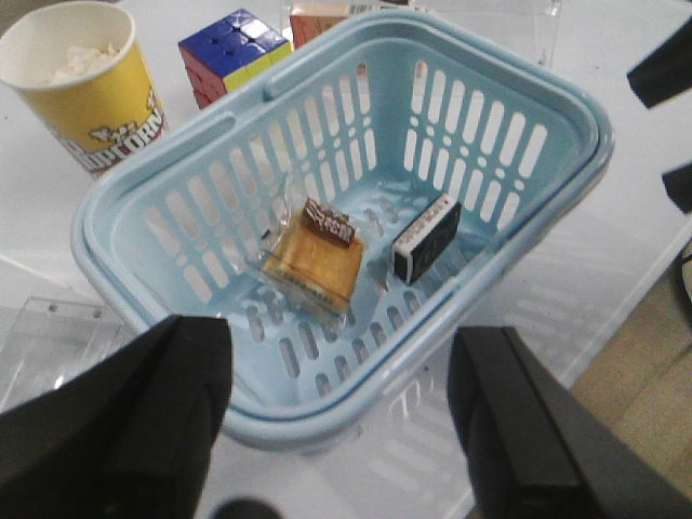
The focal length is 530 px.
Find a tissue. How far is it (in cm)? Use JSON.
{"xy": [426, 240], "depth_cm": 45.1}
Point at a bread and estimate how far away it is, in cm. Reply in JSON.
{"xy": [316, 257], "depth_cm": 44.3}
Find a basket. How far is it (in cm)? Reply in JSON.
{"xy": [162, 162], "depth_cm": 36.1}
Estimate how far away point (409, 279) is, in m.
0.475
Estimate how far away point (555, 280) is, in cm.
49.1
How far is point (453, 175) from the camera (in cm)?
49.6
